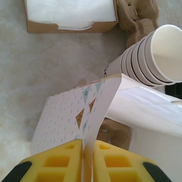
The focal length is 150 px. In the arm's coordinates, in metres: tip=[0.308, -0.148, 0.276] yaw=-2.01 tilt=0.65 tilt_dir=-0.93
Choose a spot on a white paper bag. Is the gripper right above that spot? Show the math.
White paper bag: pixel (149, 110)
Going straight down, the gripper lands at: (85, 145)
Gap right in the picture: about 0.085 m
Gap up in the picture: about 0.022 m
Picture right, in the arm's axes = (cos(yaw), sin(yaw)) = (cos(-2.01), sin(-2.01)) = (-0.425, -0.905)
Picture up, in the arm's axes = (-sin(yaw), cos(yaw)) = (0.905, -0.425)
Move = gap right * picture right + gap up * picture up = 0.085 * (-0.425, -0.905) + 0.022 * (0.905, -0.425) = (-0.016, -0.086) m
Goal = tip + move = (0.308, -0.148) + (-0.016, -0.086) = (0.292, -0.234) m
Distance to move = sqrt((-0.016)^2 + (-0.086)^2) = 0.087 m
Lined up (within 0.02 m)? 0.087 >= 0.02, so no
